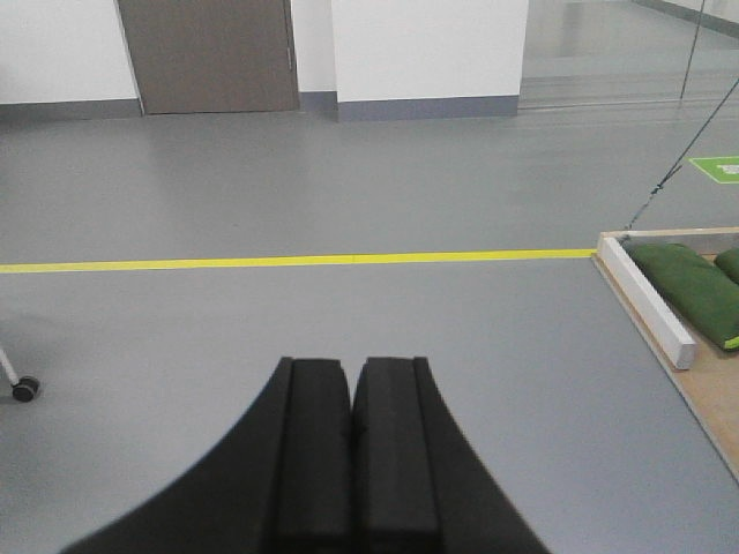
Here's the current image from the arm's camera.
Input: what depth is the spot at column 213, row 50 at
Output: approximately 314.6 centimeters
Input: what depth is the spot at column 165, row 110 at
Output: approximately 332.1 centimeters
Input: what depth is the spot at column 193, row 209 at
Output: approximately 223.9 centimeters
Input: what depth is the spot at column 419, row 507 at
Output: approximately 8.7 centimeters
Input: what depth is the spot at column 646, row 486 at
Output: approximately 108.4 centimeters
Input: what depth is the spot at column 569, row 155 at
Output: approximately 249.4 centimeters
